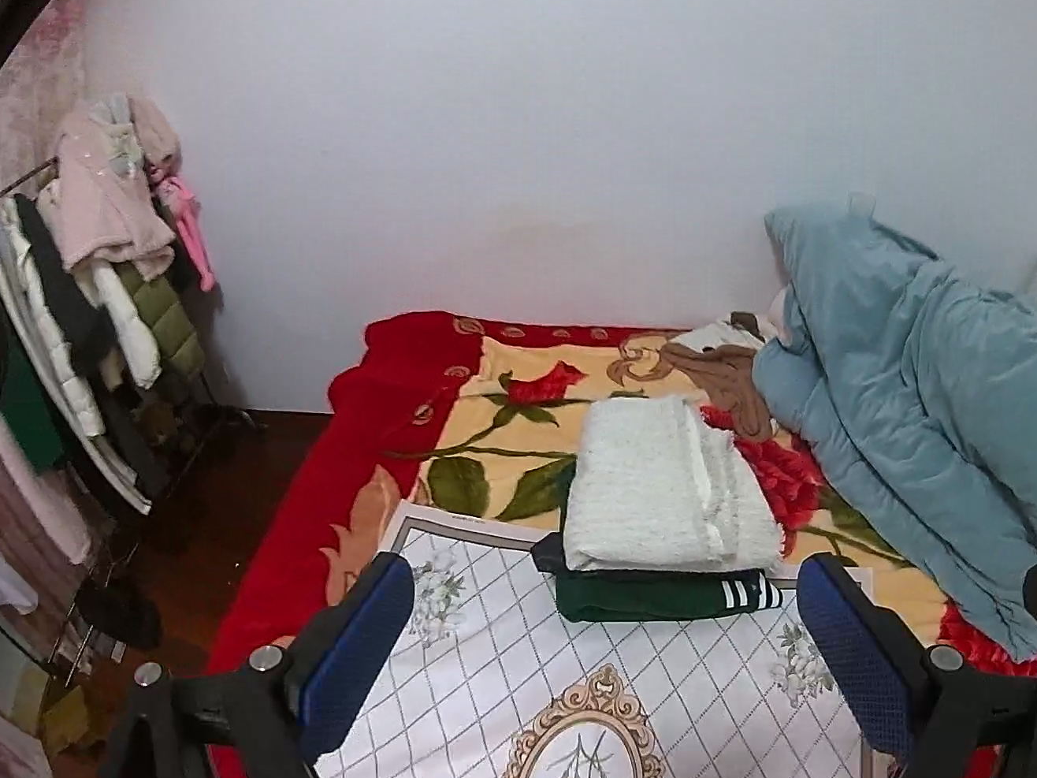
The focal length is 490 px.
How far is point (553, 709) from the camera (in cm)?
55.3
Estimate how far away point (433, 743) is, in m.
0.503
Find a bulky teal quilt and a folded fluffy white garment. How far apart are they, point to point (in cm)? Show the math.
Bulky teal quilt: at (938, 418), depth ≈ 68.6 cm
Folded fluffy white garment: at (663, 489), depth ≈ 62.7 cm
Offset across the image ≈ 52.0 cm
Depth offset = 68.6 − 62.7 = 5.9 cm
Total distance = √(offset across the image² + depth offset²) = √(52.0² + 5.9²) = 52.3 cm
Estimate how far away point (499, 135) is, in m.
0.956
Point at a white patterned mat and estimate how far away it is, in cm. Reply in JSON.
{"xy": [600, 733], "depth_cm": 52.7}
